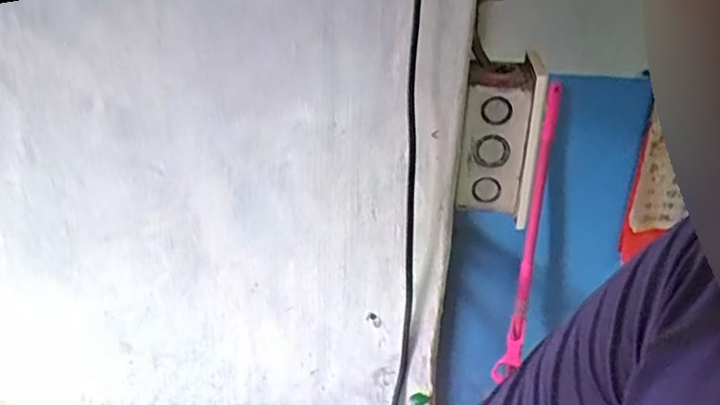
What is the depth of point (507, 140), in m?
0.457
